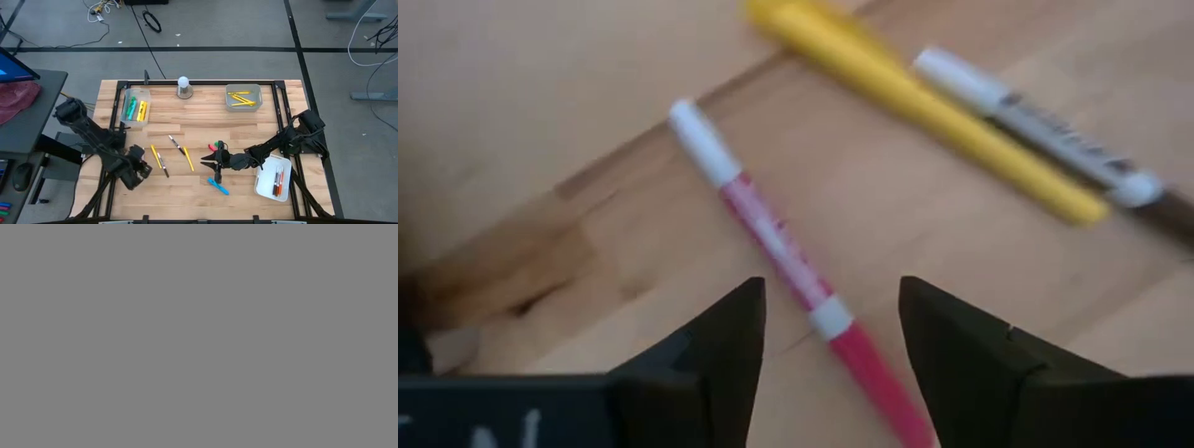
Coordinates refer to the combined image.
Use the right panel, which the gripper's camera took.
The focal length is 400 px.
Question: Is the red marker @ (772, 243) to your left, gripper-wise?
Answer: Yes

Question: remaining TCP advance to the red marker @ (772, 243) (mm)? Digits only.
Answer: 29

